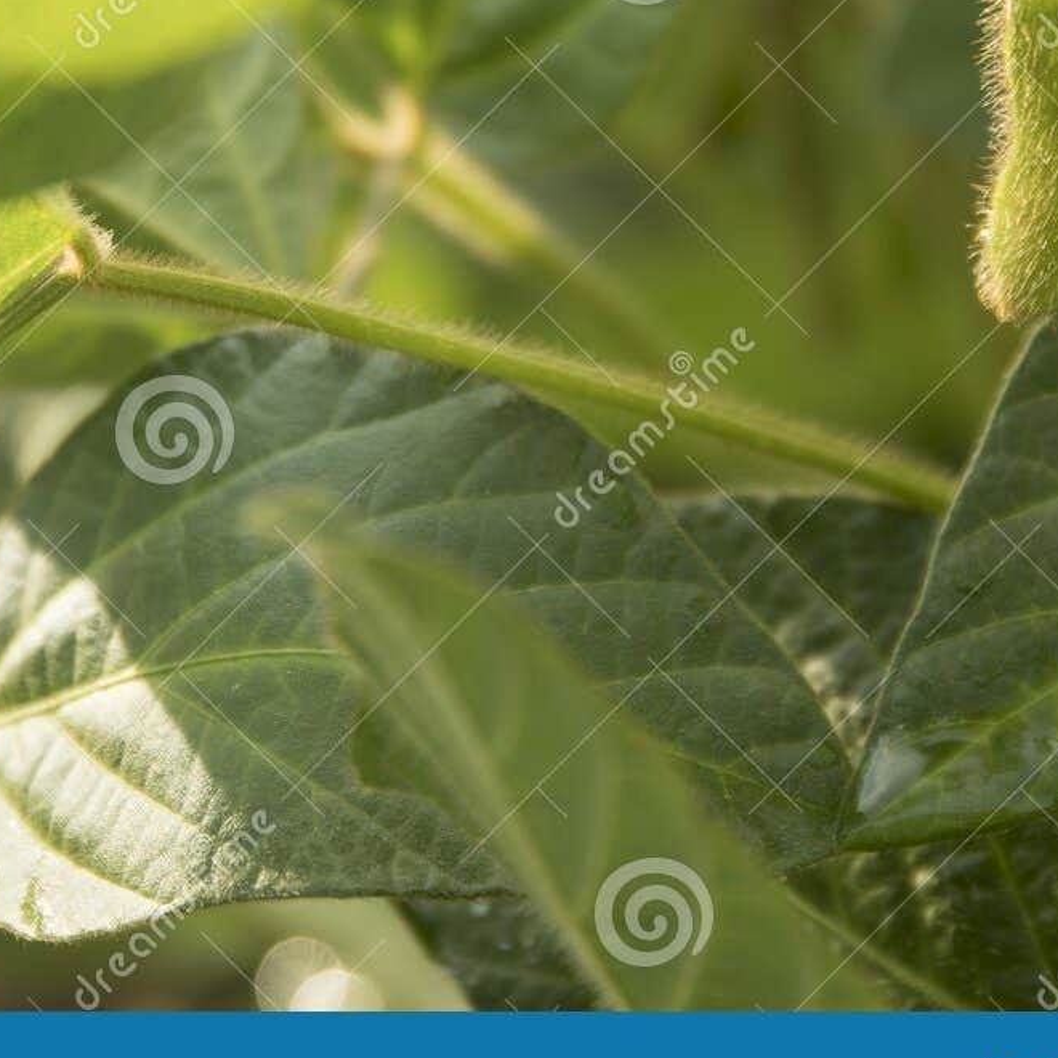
Prompt: Kindly provide the distance between the hairy stem @ (524, 369) and the fuzzy soybean pod @ (1050, 56). Reply in plain English.
Response: approx 2.4 inches

